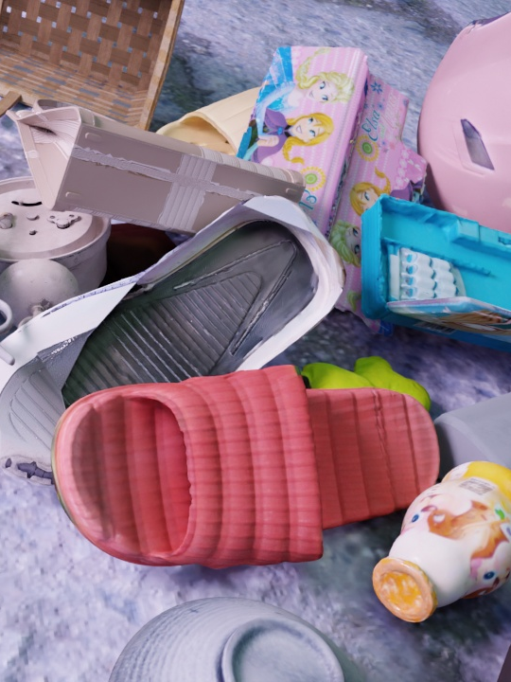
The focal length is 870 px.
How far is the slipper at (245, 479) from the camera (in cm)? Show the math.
Edges: (56, 487), (438, 448)
Real span across the view ≈ 20.4 cm
Span in the image = √((438 − 56)² + (487 − 448)²) = 384 px
Depth = focal length × real span / span in the image = 870 × 20.4 / 384 = 46.2 cm
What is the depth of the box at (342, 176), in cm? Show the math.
Edges: (280, 47), (358, 315)
Real span across the view ≈ 21.7 cm
Span in the image = √((358 − 280)² + (315 − 47)²) = 279 px
Depth = focal length × real span / span in the image = 870 × 21.7 / 279 = 67.7 cm
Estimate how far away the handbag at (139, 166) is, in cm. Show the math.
Edges: (10, 117), (303, 191)
Real span across the view ≈ 21.4 cm
Span in the image = √((303 − 10)² + (191 − 117)²) = 302 px
Depth = focal length × real span / span in the image = 870 × 21.4 / 302 = 61.6 cm
